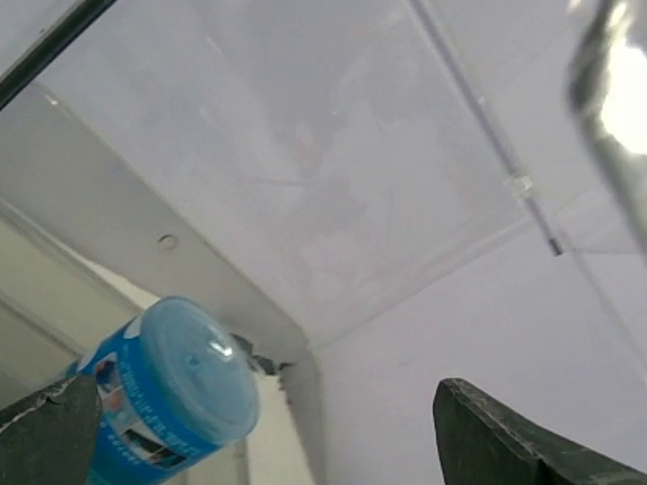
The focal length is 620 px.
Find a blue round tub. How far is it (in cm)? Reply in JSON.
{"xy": [172, 392], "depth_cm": 22.6}
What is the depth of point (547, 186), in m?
0.663
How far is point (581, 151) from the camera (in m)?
0.631
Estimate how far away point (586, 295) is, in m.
0.654
